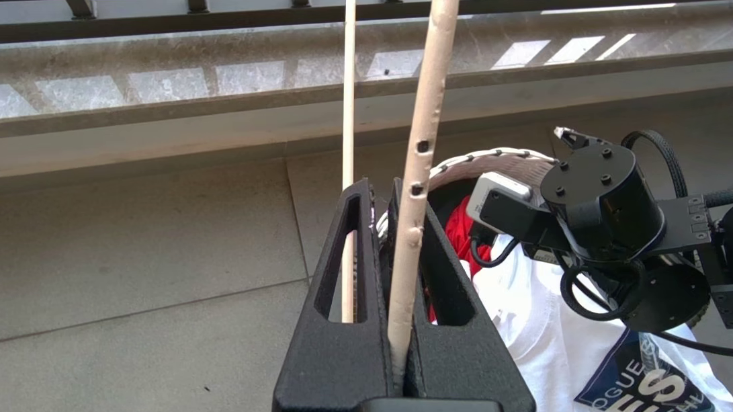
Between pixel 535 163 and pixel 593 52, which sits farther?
pixel 593 52

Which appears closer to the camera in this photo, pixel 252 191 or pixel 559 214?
pixel 559 214

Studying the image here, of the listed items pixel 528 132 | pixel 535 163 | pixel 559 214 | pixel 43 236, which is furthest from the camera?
pixel 528 132

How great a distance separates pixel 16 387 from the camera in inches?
25.51

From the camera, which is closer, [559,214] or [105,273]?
[559,214]

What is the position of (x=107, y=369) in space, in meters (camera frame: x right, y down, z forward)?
(-0.422, 0.268, 0.687)

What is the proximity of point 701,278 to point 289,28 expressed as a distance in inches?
19.89

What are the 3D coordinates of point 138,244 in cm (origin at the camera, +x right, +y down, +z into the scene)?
(-40.0, 6.8, 74.6)

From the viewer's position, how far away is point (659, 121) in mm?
1058

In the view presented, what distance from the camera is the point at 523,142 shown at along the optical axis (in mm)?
956

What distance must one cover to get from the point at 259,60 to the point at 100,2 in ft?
0.643

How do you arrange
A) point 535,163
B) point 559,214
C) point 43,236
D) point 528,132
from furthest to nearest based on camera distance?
point 528,132 → point 43,236 → point 535,163 → point 559,214

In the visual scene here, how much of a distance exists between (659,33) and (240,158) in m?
0.757

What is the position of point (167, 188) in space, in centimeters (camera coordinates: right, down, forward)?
(-36.2, -3.2, 78.1)

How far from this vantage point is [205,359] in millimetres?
726

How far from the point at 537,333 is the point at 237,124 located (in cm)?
43.7

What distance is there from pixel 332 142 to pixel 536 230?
1.772ft

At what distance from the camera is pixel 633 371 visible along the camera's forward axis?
426mm

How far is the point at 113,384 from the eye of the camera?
68.3 centimetres

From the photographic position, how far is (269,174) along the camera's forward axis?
0.834m

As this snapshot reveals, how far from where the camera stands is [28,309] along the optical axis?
678 mm

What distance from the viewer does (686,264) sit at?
0.285 meters

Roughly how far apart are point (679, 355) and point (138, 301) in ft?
2.471
